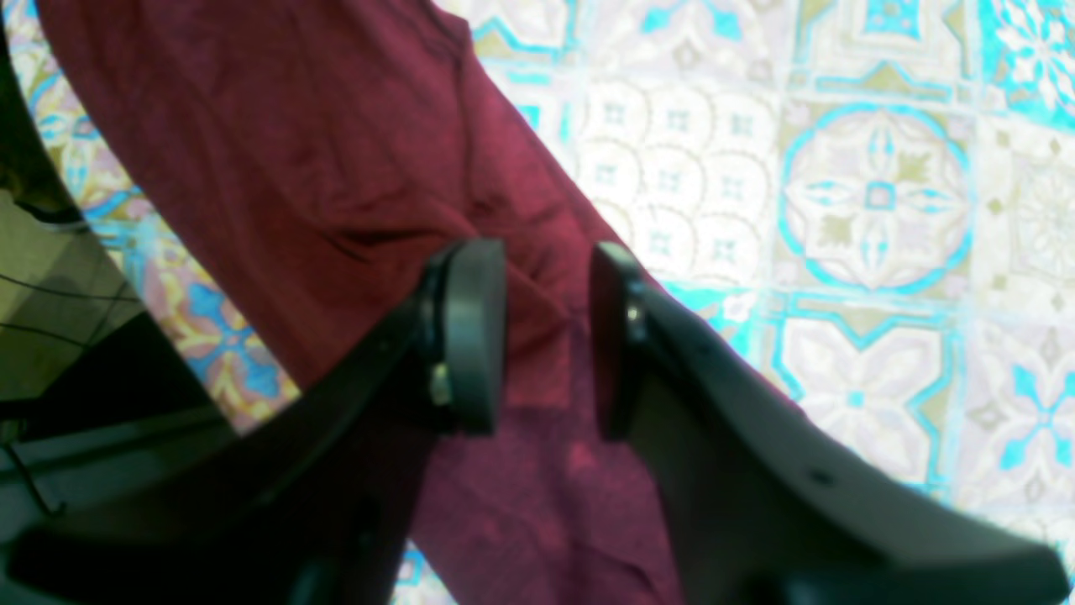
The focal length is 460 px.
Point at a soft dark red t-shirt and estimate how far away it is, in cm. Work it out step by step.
Position in the image: (326, 148)
Edge pixels: (280, 360), (549, 153)
Size in pixels = sqrt((549 - 280)^2 + (360 - 153)^2) = 339 px
Real size ≈ 14.7 cm
Depth = focal length * real size / size in pixels = 460 * 14.7 / 339 = 19.9 cm
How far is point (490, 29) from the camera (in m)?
0.209
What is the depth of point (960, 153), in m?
0.204
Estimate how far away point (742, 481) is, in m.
0.061
